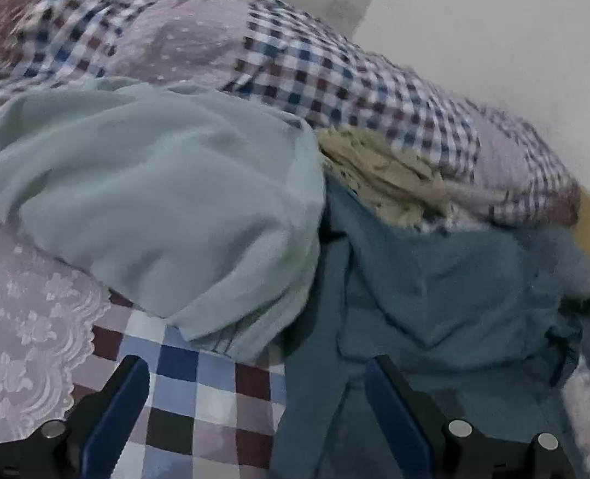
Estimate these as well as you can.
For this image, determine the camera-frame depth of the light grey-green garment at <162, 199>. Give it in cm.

17.8 cm.

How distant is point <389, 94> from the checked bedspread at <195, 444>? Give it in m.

0.734 m.

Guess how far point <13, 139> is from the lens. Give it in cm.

17.0 cm.

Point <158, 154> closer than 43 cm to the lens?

Yes.

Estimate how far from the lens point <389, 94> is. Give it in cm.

68.0 cm.

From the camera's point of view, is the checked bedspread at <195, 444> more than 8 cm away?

Yes.

